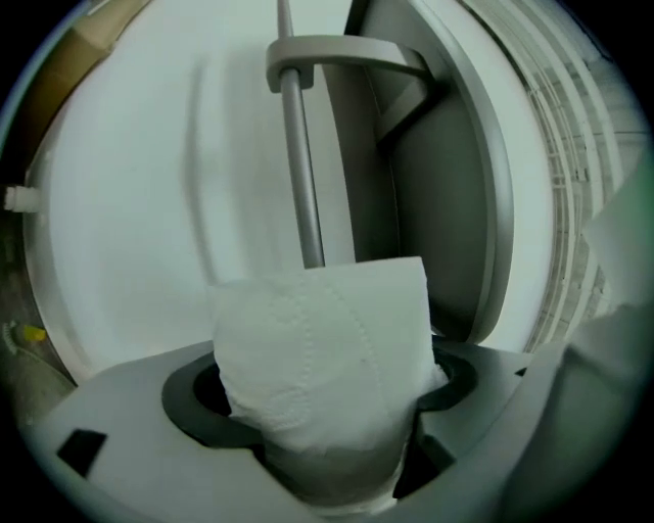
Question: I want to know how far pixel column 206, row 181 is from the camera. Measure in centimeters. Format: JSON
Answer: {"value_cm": 10.0}

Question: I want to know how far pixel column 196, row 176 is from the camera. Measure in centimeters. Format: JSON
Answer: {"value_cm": 9.5}

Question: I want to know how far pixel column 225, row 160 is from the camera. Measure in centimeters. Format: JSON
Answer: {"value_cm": 10.0}

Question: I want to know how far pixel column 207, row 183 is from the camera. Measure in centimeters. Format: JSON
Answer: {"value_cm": 10.1}

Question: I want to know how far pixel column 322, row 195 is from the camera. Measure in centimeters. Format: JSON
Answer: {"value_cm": 12.1}

